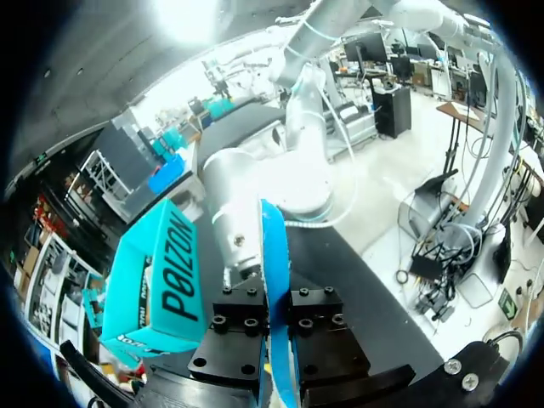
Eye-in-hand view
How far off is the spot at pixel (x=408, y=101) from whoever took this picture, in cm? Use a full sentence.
The camera's distance to the spot at pixel (x=408, y=101) comes out to 136.0 cm.
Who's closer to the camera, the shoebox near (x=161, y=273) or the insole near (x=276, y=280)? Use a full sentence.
Between the shoebox near (x=161, y=273) and the insole near (x=276, y=280), the one closer to the camera is the insole.
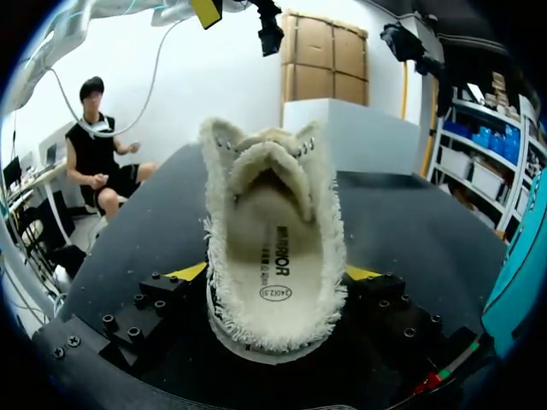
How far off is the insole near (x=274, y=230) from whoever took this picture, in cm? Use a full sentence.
The camera's distance to the insole near (x=274, y=230) comes out to 12.2 cm.
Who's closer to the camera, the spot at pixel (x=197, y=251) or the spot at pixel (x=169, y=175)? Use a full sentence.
Between the spot at pixel (x=197, y=251) and the spot at pixel (x=169, y=175), the one closer to the camera is the spot at pixel (x=197, y=251).
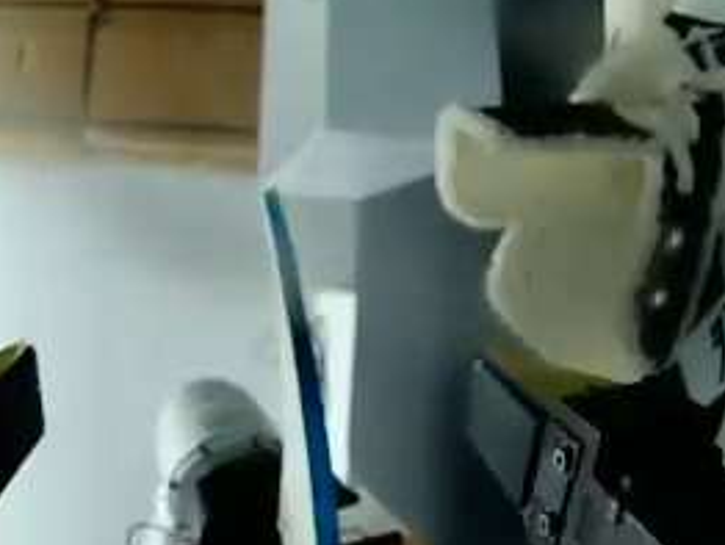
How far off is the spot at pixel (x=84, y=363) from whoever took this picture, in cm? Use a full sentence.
The camera's distance to the spot at pixel (x=84, y=363) comes out to 145.7 cm.
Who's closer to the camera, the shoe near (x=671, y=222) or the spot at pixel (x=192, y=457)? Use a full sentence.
Between the shoe near (x=671, y=222) and the spot at pixel (x=192, y=457), the one closer to the camera is the shoe near (x=671, y=222).
